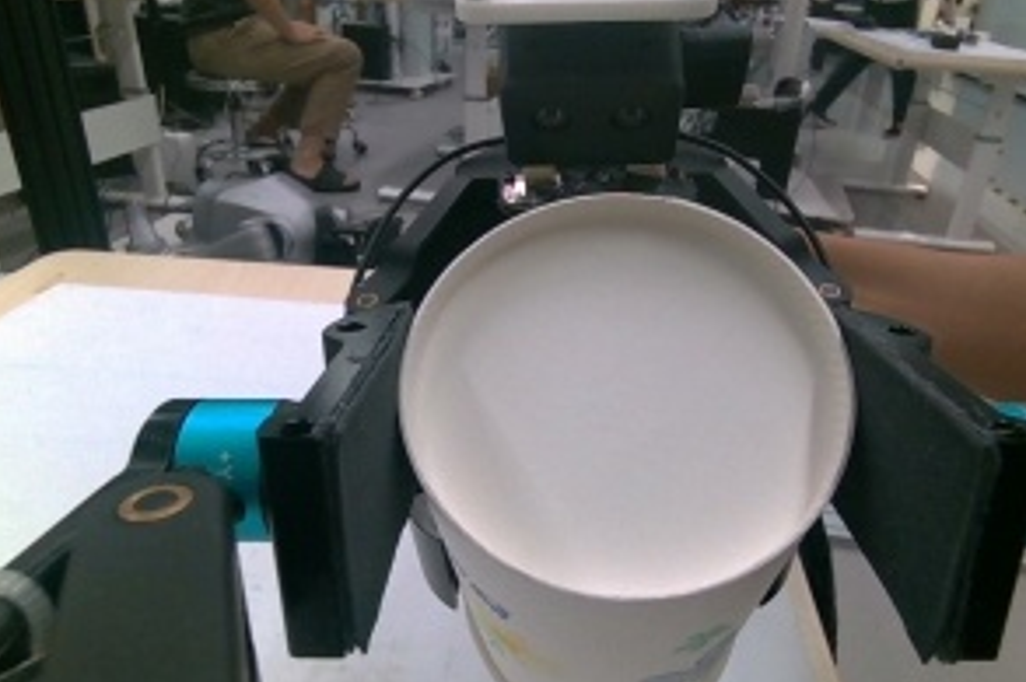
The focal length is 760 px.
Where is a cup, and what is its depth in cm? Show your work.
Pixel: (628, 382)
Opposite edges: (412, 334), (786, 562)
Size in the image = √((786 − 412)² + (562 − 334)²) = 438 px
Actual size ≈ 4.6 cm
Distance from the camera = focal length × actual size ÷ size in the image = 760 × 4.6 ÷ 438 = 8.0 cm
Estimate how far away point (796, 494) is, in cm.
7.8
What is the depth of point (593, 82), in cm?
16.8
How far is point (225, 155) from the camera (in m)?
2.735
